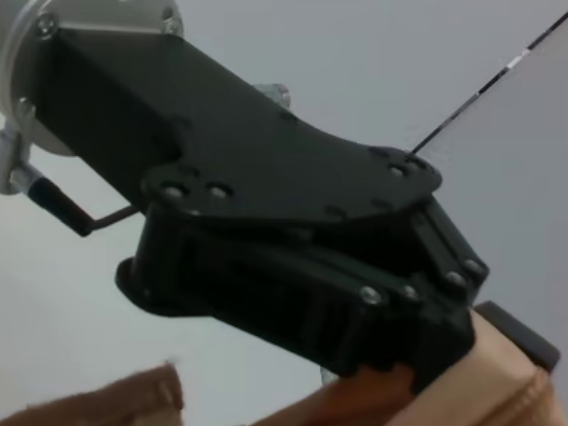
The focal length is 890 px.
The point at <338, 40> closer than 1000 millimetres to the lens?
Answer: Yes
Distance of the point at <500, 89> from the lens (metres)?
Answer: 0.76 metres
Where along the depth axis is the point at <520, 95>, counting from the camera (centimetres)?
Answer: 74 centimetres
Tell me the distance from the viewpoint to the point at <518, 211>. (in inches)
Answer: 26 inches
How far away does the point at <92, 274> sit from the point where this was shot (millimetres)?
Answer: 599 millimetres
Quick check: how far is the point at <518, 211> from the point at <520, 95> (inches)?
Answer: 5 inches
